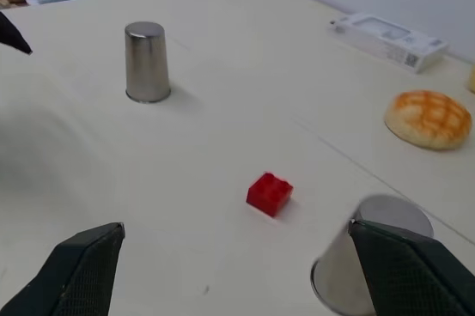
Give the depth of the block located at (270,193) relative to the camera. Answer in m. The depth is 0.303 m.
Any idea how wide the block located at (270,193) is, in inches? Probably around 1.3 in.
